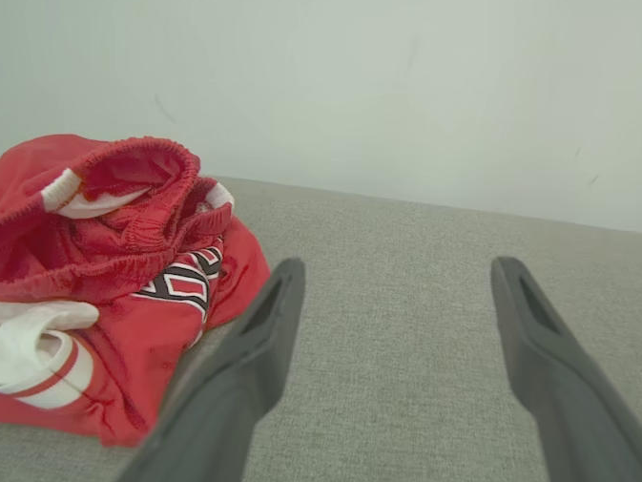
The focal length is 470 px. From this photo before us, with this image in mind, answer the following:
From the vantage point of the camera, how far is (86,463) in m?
0.225

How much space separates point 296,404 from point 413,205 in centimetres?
27.7

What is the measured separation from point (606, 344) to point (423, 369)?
5.11 inches

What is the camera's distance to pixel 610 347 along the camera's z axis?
275 mm

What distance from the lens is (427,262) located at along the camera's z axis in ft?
1.181

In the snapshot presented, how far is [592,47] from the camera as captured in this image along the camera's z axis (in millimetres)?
530

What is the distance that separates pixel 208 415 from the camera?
0.070 meters

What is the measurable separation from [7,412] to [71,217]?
0.100 metres

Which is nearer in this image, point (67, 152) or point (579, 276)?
point (67, 152)

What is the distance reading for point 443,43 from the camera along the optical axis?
1.862 feet

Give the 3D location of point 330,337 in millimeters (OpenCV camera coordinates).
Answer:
(7, 60, 287)

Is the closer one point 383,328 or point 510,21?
point 383,328

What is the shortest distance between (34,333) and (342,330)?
157 millimetres

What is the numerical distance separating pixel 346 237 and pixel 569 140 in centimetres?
38.5

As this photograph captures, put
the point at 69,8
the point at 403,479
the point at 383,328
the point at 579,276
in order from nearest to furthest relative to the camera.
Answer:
the point at 403,479 → the point at 383,328 → the point at 579,276 → the point at 69,8

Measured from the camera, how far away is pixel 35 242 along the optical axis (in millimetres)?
257

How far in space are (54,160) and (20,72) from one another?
0.503 meters

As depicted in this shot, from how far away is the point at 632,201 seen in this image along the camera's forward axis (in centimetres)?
60.0

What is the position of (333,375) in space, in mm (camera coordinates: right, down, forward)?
(8, 76, 261)

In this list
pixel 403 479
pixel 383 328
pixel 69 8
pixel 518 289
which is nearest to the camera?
pixel 518 289

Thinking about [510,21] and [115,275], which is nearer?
[115,275]

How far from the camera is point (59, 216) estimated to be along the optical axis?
0.263 metres

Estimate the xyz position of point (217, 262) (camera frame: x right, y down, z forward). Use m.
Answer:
(-0.061, 0.014, 0.298)
